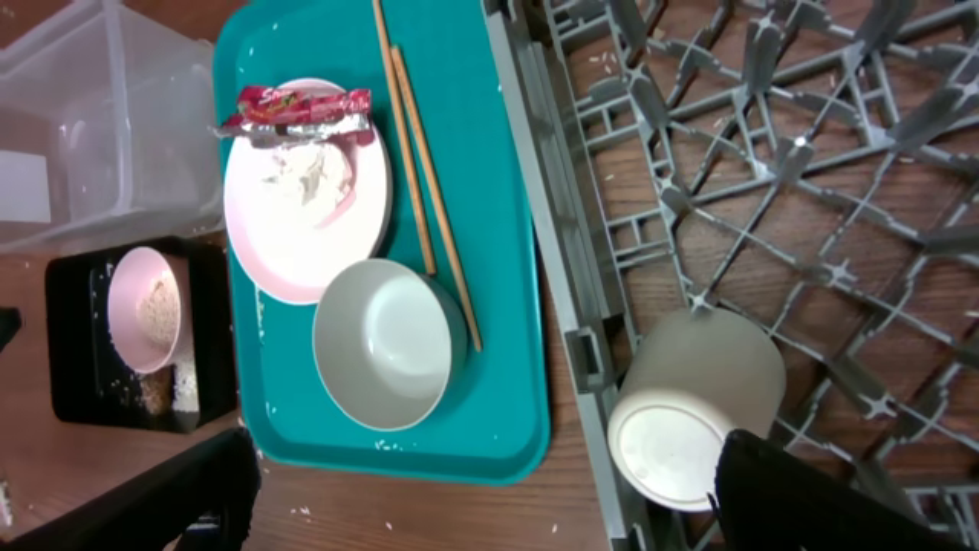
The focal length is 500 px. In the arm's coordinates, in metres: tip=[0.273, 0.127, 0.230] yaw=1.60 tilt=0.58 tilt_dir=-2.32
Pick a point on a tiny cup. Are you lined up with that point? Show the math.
Tiny cup: pixel (696, 404)
Spot straight below the gripper: (648, 319)
Error right in the picture: about 0.032 m
Error up in the picture: about -0.020 m
Picture right, in the arm's axes = (cos(yaw), sin(yaw)) = (cos(1.60), sin(1.60)) = (-0.029, 1.000)
Picture up, in the arm's axes = (-sin(yaw), cos(yaw)) = (-1.000, -0.029)
Move = error right * picture right + error up * picture up = 0.032 * (-0.029, 1.000) + (-0.020) * (-1.000, -0.029) = (0.019, 0.033) m
New position = tip + move = (0.273, 0.127) + (0.019, 0.033) = (0.292, 0.160) m
Length of the move = sqrt(0.019^2 + 0.033^2) = 0.038 m
Lined up (within 0.02 m)? 0.038 >= 0.02, so no
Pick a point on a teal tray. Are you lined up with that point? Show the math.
Teal tray: pixel (505, 414)
Spot straight below the gripper: (648, 319)
Error right in the picture: about -0.098 m
Error up in the picture: about -0.074 m
Picture right, in the arm's axes = (cos(yaw), sin(yaw)) = (cos(1.60), sin(1.60)) = (-0.029, 1.000)
Picture up, in the arm's axes = (-sin(yaw), cos(yaw)) = (-1.000, -0.029)
Move = error right * picture right + error up * picture up = -0.098 * (-0.029, 1.000) + (-0.074) * (-1.000, -0.029) = (0.077, -0.096) m
New position = tip + move = (0.273, 0.127) + (0.077, -0.096) = (0.350, 0.031) m
Length of the move = sqrt(0.077^2 + (-0.096)^2) = 0.123 m
Lined up (within 0.02 m)? 0.123 >= 0.02, so no
